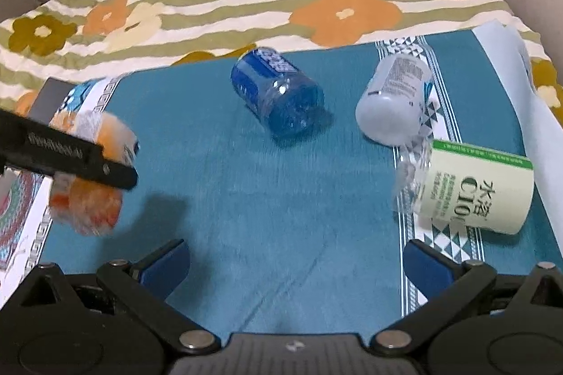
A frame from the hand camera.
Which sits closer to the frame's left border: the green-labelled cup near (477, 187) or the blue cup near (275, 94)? the blue cup
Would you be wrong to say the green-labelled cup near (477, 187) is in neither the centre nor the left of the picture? no
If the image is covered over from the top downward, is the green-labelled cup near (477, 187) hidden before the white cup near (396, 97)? no
